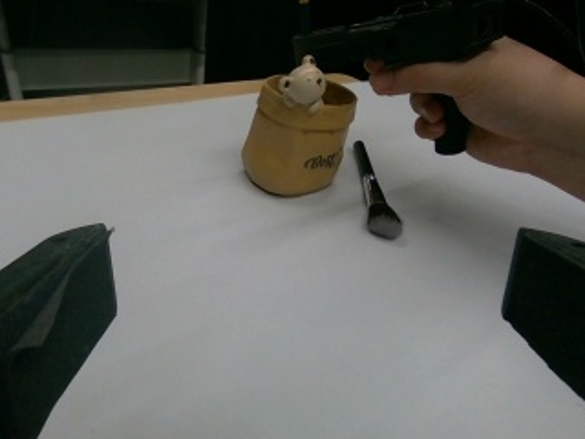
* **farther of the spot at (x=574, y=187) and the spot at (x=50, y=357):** the spot at (x=574, y=187)
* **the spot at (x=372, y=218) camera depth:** 304 mm
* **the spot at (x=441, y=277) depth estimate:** 282 mm
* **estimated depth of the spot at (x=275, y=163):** 306 mm
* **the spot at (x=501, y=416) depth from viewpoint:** 203 mm
